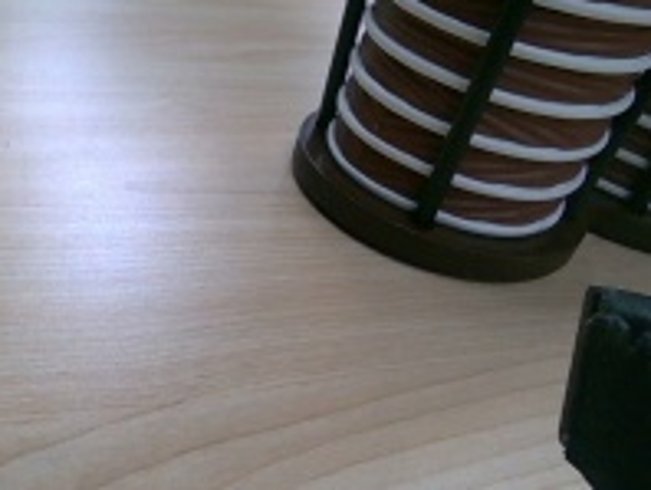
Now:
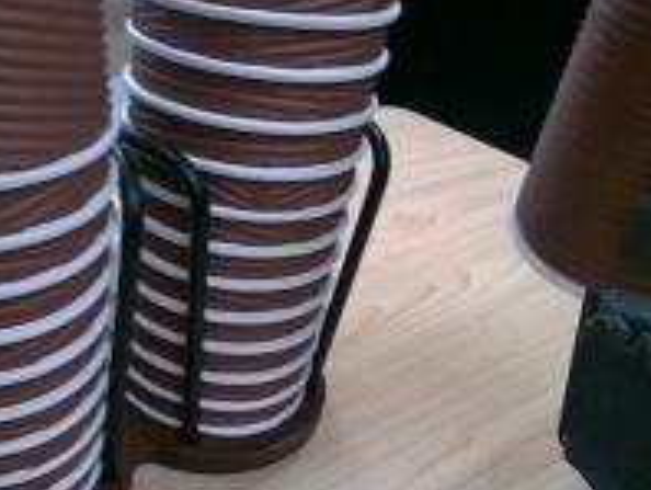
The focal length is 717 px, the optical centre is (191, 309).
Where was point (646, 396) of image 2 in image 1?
on the gripper
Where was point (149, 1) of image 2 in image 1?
out of view
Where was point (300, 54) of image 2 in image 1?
out of view
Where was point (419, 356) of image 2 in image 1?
out of view
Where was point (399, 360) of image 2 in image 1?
out of view
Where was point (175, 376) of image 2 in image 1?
[650, 135]
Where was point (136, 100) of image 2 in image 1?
out of view
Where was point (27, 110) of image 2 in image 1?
out of view
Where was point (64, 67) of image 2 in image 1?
out of view
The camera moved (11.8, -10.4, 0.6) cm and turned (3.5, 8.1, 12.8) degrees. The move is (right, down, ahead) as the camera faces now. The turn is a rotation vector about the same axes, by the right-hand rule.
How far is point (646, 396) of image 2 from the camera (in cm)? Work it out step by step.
Same point in image 1: it moves with the camera, so can't triangulate
Depth: about 8.4 cm
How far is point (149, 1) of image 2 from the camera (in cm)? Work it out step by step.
Same point in image 1: out of view, so can't triangulate
Depth: about 21.9 cm
